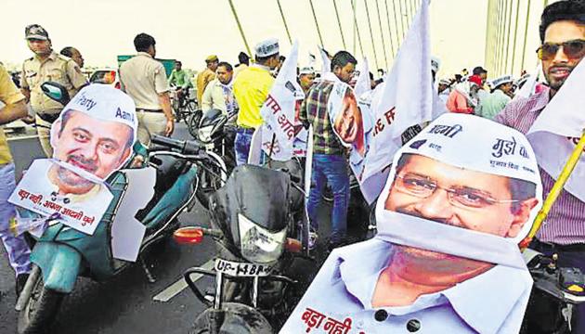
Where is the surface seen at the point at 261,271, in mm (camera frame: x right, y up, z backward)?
(-133, -446, -2246)

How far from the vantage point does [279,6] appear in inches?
727

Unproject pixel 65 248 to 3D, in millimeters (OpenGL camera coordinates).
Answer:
(-1242, -444, -2875)

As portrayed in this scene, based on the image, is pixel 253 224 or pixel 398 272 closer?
pixel 398 272

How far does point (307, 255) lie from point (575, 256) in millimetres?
1425

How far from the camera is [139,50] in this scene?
20.0 ft

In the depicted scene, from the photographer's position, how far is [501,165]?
4.85ft

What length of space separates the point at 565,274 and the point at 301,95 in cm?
376

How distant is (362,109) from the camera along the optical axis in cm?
564

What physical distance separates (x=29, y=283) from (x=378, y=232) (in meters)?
2.17

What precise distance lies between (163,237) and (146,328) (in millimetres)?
1326

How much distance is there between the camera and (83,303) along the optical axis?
3.59 m

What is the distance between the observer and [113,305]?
3596 millimetres

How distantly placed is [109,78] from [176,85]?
28.7 feet

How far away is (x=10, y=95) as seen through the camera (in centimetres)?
355

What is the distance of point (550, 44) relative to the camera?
214cm

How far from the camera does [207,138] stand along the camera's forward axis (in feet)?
19.2

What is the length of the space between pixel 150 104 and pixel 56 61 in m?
1.15

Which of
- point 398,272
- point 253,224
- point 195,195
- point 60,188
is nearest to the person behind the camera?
point 398,272

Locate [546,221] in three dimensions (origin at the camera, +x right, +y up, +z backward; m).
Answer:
(1.02, -0.22, -2.11)

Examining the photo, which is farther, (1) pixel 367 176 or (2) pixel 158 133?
(2) pixel 158 133

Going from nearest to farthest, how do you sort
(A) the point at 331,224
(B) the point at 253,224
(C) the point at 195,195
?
(B) the point at 253,224, (C) the point at 195,195, (A) the point at 331,224

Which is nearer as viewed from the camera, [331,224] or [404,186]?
[404,186]
